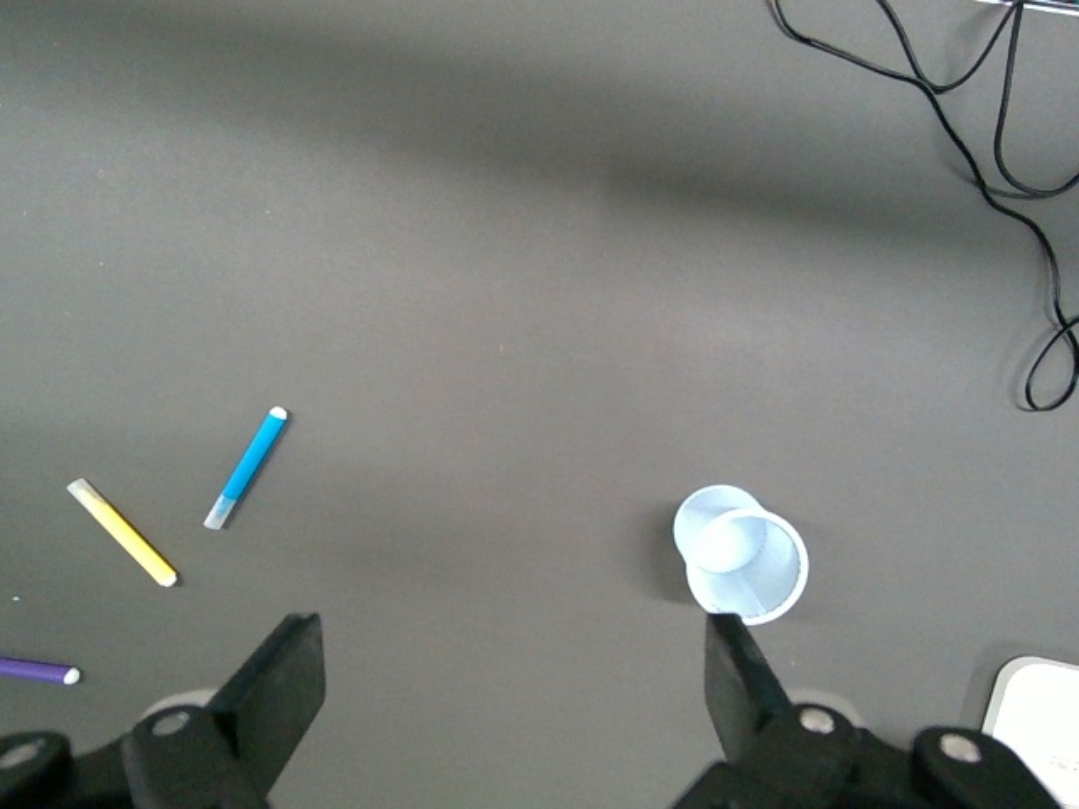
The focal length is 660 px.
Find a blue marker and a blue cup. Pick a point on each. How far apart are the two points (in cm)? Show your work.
Blue marker: at (246, 467), depth ≈ 59.2 cm
Blue cup: at (742, 558), depth ≈ 56.9 cm
Gap across the image ≈ 45.1 cm
Depth gap = 59.2 − 56.9 = 2.3 cm
Straight-line distance = √(gap across the image² + depth gap²) = √(45.1² + 2.3²) = 45.2 cm
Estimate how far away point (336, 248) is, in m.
0.58
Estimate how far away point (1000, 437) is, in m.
0.56
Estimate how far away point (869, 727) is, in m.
0.59
